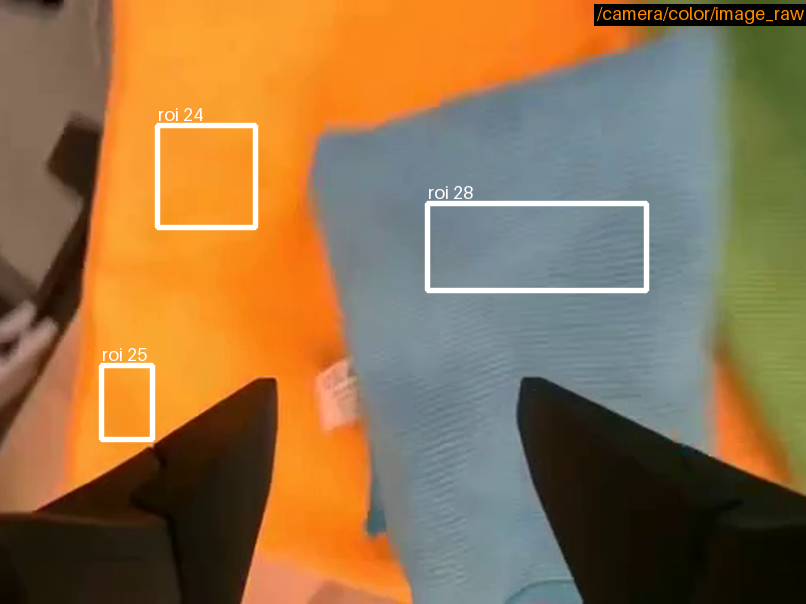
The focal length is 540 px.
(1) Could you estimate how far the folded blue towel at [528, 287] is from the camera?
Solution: about 0.147 metres
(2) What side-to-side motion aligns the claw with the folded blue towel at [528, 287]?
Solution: right: 0.036 metres
